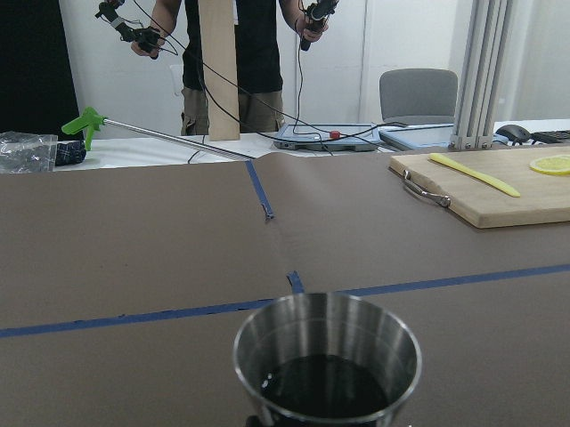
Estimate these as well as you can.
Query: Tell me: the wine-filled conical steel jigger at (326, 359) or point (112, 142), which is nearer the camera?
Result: the wine-filled conical steel jigger at (326, 359)
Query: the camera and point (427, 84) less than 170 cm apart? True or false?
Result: false
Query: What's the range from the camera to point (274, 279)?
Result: 35.4 cm
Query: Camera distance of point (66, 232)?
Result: 44.0 cm
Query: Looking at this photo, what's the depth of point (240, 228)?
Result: 44.7 cm
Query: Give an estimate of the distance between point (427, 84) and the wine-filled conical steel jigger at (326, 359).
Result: 230.6 cm
